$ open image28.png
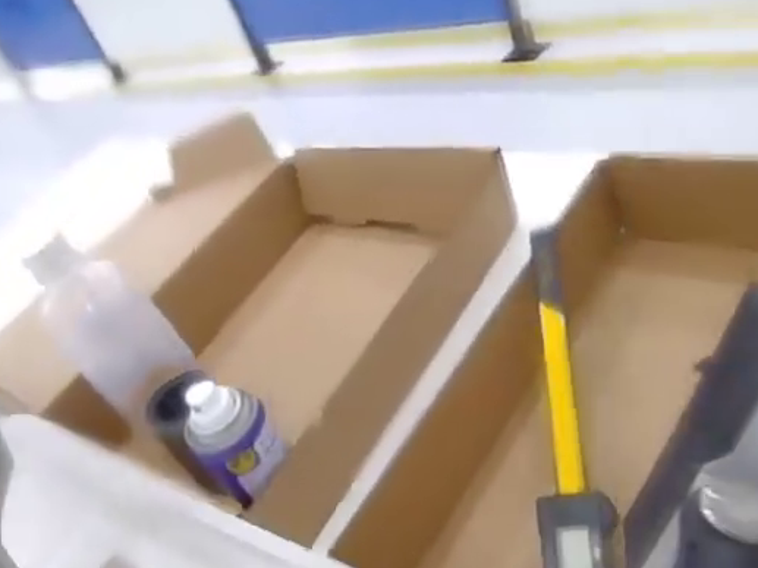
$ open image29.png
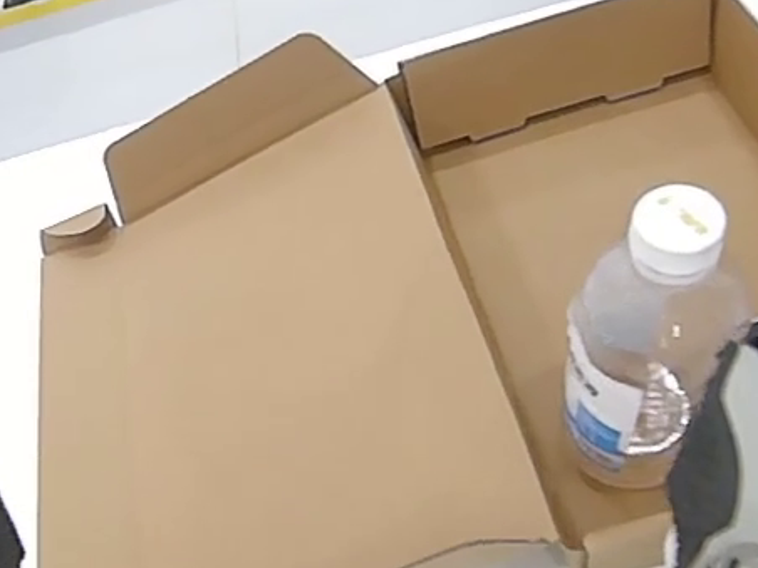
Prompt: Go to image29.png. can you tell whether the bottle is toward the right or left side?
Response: right

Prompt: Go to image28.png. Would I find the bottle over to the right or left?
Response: left

